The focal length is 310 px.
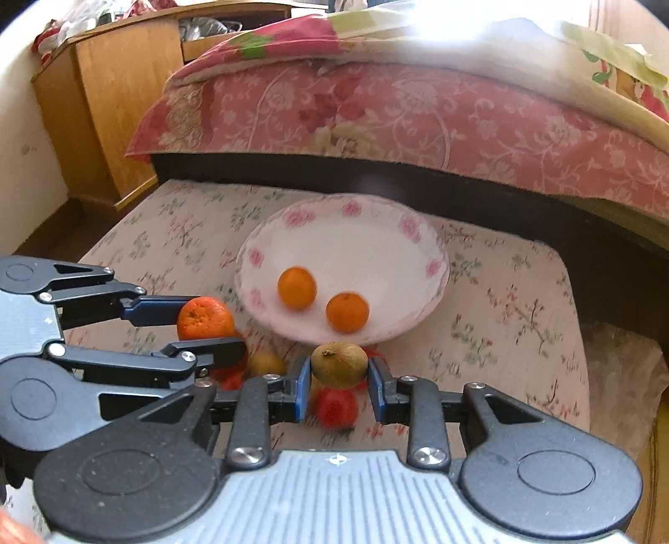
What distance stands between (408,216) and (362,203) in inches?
2.02

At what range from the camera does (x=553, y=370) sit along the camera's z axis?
0.20 meters

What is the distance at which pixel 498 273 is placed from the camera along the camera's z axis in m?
0.28

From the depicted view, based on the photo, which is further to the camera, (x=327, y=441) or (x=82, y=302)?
(x=327, y=441)

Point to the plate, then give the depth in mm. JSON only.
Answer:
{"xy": [356, 243], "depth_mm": 305}

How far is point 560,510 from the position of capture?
0.102 ft

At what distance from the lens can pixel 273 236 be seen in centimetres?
29.9

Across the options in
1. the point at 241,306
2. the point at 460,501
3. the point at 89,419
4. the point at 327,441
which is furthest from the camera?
the point at 241,306

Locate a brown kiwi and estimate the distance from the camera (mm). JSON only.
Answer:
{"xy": [340, 362], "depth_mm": 136}

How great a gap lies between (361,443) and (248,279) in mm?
159

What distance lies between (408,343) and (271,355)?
10.4 centimetres

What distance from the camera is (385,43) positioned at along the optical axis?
24.5 cm

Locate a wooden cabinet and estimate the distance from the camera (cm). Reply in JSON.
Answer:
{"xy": [113, 105], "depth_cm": 55.3}

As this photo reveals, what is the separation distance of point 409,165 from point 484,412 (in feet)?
1.00

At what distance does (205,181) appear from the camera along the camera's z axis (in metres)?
0.43

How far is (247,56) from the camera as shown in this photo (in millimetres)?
290

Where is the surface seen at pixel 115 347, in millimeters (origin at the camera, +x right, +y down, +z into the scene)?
(-213, 54, 241)

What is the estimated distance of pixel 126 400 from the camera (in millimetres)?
89

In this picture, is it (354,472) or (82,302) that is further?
(82,302)

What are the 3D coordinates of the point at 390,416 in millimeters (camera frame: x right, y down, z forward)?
(18, 42, 97)

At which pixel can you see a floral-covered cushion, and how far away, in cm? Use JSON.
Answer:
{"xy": [502, 318], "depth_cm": 24.3}

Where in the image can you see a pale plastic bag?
(627, 368)
